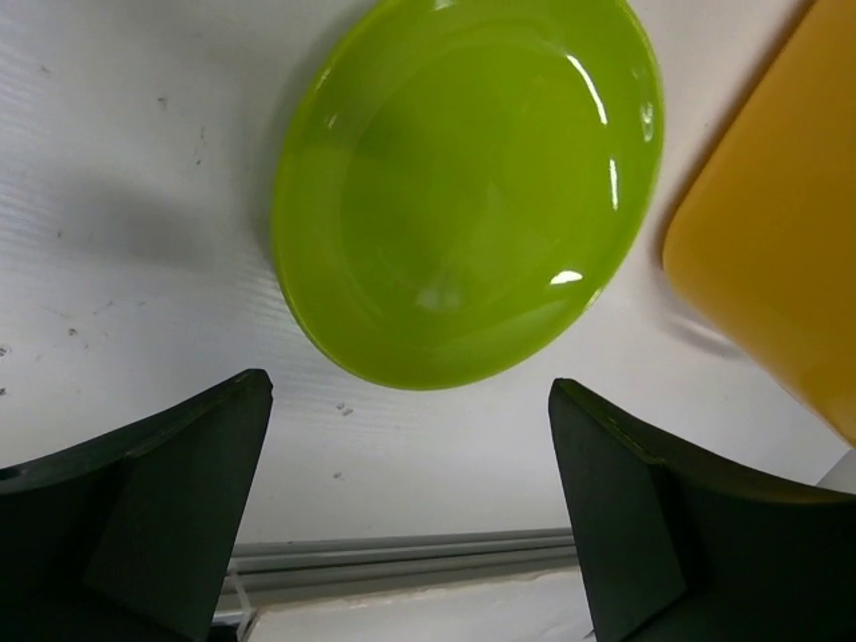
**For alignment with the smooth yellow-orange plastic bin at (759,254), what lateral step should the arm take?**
Right by 5.3 in.

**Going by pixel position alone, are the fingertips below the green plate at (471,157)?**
Yes.

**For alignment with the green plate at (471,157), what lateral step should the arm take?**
Right by 0.8 in.

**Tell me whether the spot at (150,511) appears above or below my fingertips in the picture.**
Below.

